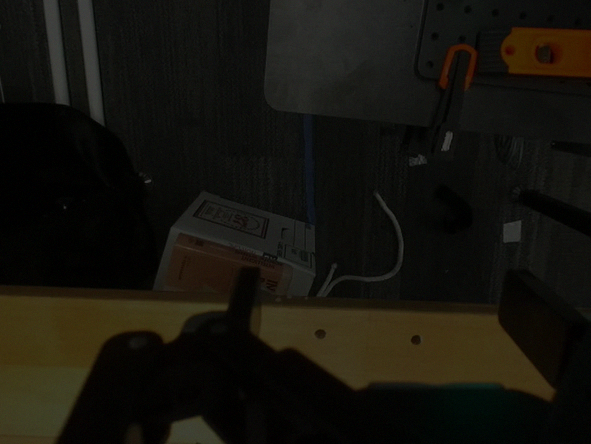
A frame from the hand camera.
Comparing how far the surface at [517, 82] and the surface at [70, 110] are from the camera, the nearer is the surface at [517, 82].
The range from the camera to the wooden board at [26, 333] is 39.5 cm.
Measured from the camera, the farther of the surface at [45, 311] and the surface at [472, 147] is the surface at [472, 147].
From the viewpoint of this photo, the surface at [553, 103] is 44.4 cm away.
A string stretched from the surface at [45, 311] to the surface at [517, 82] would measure 47.7 cm.
